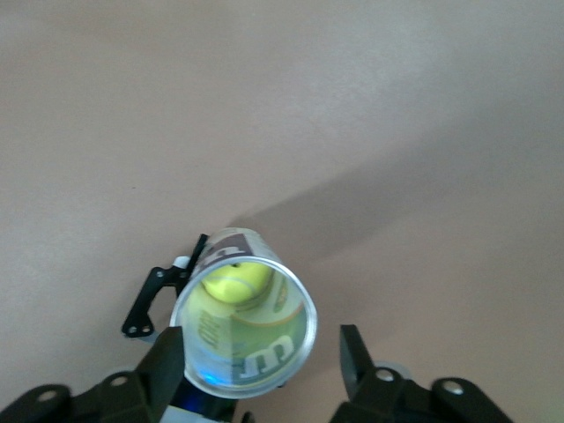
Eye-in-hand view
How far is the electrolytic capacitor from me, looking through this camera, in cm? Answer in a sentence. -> I'd need a view that shows the electrolytic capacitor, and this one doesn't.
How far into the scene is the tennis ball, counting from the camera, in cm? Answer in a sentence. -> The tennis ball is at a depth of 31.0 centimetres.
